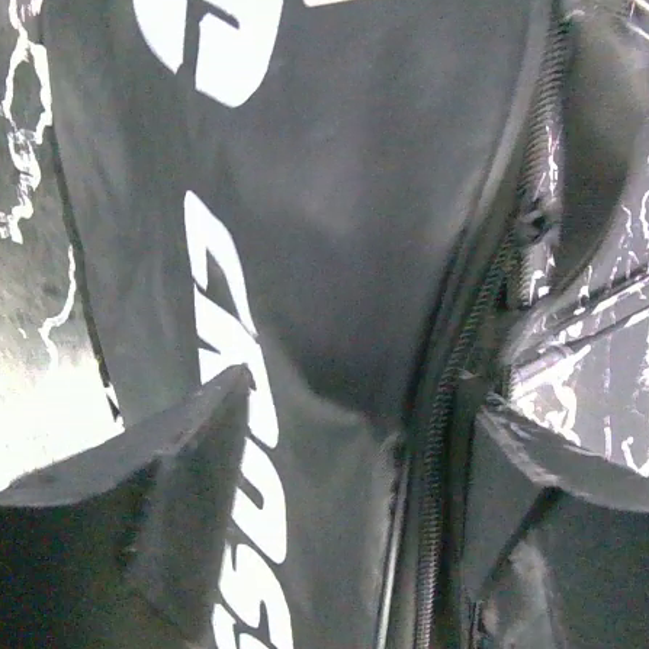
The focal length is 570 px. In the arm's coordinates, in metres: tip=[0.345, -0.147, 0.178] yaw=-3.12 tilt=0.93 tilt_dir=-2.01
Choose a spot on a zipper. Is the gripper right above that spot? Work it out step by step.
Zipper: pixel (458, 402)
Where the gripper would land: (343, 379)
Offset right in the picture ≈ 0.006 m
Offset up in the picture ≈ 0.001 m
Picture right, in the arm's axes = (cos(yaw), sin(yaw)) = (cos(-3.12), sin(-3.12)) = (-1.000, -0.022)
Picture up, in the arm's axes = (-sin(yaw), cos(yaw)) = (0.022, -1.000)
Move = offset right · picture right + offset up · picture up = 0.006 · (-1.000, -0.022) + 0.001 · (0.022, -1.000) = (-0.006, -0.001) m
Target = tip + move = (0.345, -0.147) + (-0.006, -0.001) = (0.339, -0.148) m
Length of the move = √((-0.006)² + (-0.001)²) = 0.006 m
Lined up (within 0.02 m)? 0.006 < 0.02, so yes
